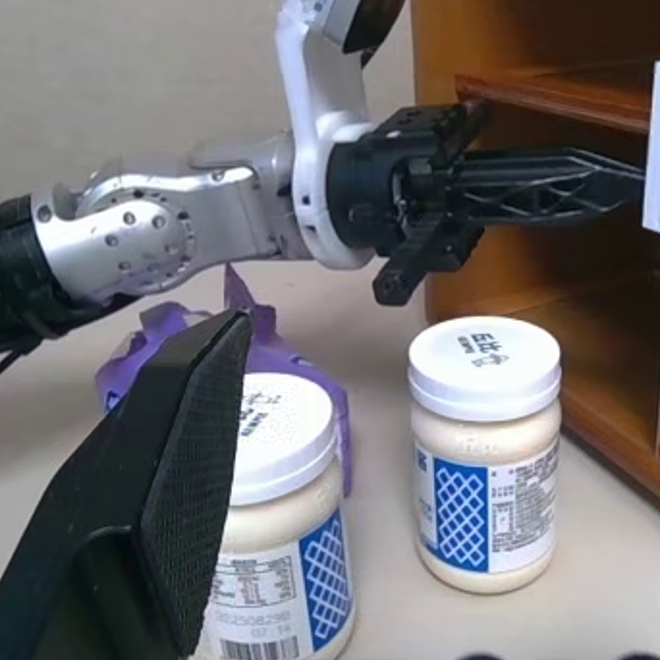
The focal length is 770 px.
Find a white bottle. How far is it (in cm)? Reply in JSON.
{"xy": [483, 375], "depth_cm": 26.8}
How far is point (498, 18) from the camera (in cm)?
41.4
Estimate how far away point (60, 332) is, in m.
0.328
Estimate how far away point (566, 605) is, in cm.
28.9
